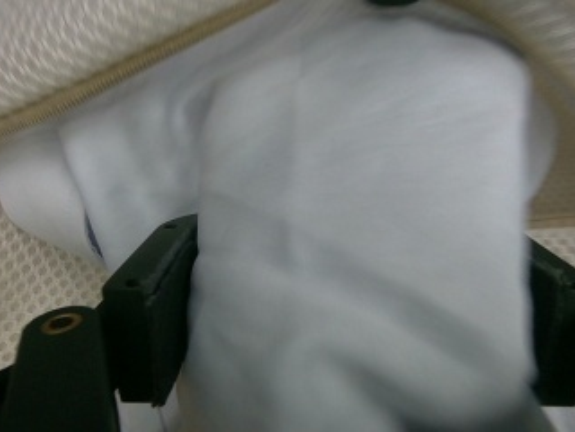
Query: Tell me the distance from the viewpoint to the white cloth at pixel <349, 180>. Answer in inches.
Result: 3 inches
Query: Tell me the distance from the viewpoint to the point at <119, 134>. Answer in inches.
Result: 4 inches
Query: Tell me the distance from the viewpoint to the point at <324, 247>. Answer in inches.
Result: 3 inches
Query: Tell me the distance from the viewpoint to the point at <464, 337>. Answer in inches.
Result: 2 inches
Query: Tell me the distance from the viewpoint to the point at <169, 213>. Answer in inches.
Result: 4 inches
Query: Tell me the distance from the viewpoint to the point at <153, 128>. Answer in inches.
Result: 4 inches
